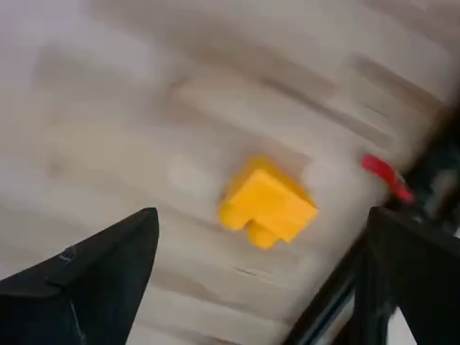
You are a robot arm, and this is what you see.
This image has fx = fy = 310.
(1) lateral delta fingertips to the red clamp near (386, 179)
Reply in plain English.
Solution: Roughly 11.8 cm to the right.
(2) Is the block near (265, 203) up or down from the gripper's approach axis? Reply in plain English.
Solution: The gripper should go down.
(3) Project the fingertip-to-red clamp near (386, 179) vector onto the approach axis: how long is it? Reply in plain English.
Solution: 15.9 cm in the pointing direction.
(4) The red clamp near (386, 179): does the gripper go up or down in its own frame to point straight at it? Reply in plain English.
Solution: Move down.
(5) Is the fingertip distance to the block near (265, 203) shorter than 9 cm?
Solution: No
